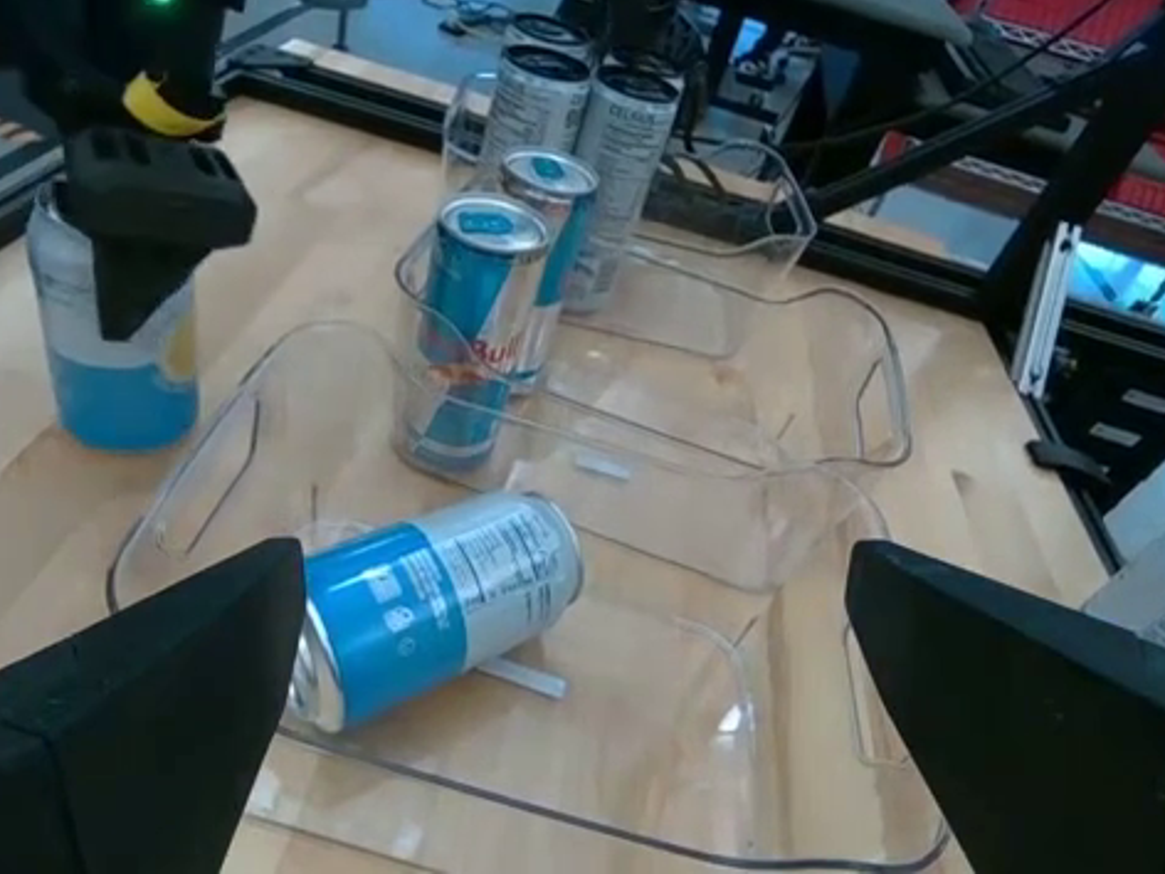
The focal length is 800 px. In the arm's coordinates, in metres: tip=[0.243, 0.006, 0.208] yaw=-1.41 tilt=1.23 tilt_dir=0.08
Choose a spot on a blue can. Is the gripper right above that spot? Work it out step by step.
Blue can: pixel (114, 356)
Spot straight below the gripper: below the image
Gap right in the image: about -0.159 m
Gap up in the image: about 0.217 m
Image right, in the arm's axes = (cos(yaw), sin(yaw)) = (cos(-1.41), sin(-1.41)) = (0.160, -0.987)
Image up, in the arm's axes = (-sin(yaw), cos(yaw)) = (0.987, 0.160)
Move = gap right * image right + gap up * image up = -0.159 * (0.160, -0.987) + 0.217 * (0.987, 0.160) = (0.189, 0.192) m
Target = tip + move = (0.243, 0.006) + (0.189, 0.192) = (0.432, 0.198) m
Length of the move = sqrt(0.189^2 + 0.192^2) = 0.269 m
Lined up (within 0.02 m)? 0.269 >= 0.02, so no
